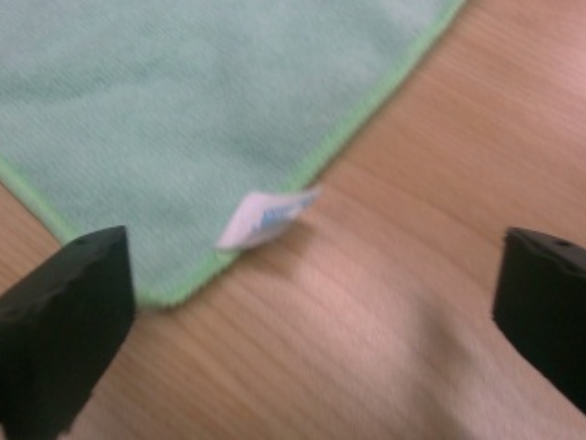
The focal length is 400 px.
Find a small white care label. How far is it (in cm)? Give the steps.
Position in the image: (268, 211)
Edge pixels: (246, 196), (281, 231)
Apparent span = √((281 - 246)² + (231 - 196)²) = 49 px
Actual span ≈ 1.7 cm
Depth = focal length × actual span / apparent span = 400 × 1.7 / 49 = 13.9 cm
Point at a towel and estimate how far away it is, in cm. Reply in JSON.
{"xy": [140, 109], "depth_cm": 15.5}
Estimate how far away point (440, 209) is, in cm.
13.4
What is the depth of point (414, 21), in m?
0.172
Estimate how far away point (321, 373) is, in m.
0.113
